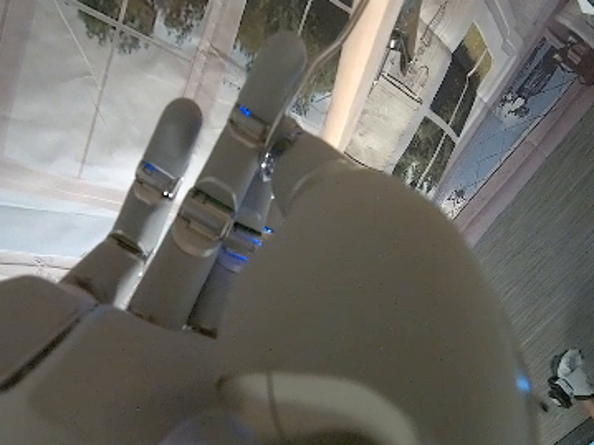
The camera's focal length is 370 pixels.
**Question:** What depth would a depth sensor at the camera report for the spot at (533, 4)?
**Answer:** Estimated at 0.731 meters.

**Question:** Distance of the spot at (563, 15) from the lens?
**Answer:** Roughly 0.806 meters.

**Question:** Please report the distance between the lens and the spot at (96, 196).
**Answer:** About 0.413 meters from the camera.

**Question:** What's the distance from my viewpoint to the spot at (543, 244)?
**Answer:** Roughly 1.843 meters.

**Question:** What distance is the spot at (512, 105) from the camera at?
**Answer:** Depth: 0.865 meters.

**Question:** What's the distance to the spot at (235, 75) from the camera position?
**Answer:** I'd say 0.432 meters.

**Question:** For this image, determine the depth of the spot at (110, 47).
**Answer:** Maybe 0.360 meters.

